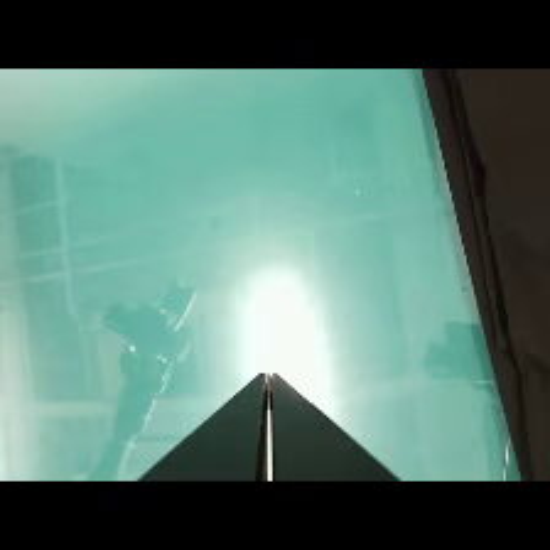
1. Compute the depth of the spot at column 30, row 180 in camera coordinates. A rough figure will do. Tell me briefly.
Looks like 46 cm.
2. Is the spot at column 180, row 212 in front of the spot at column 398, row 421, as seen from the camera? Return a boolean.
false
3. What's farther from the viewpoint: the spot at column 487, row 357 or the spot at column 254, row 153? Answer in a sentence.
The spot at column 254, row 153 lies farther out.
